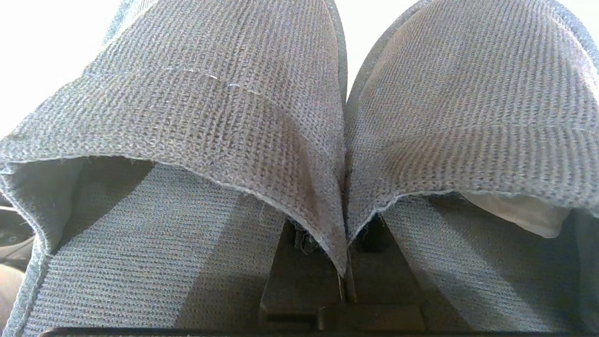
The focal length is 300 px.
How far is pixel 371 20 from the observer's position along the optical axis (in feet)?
1.224

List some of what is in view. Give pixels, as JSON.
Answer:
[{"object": "slippers", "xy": [299, 141]}]
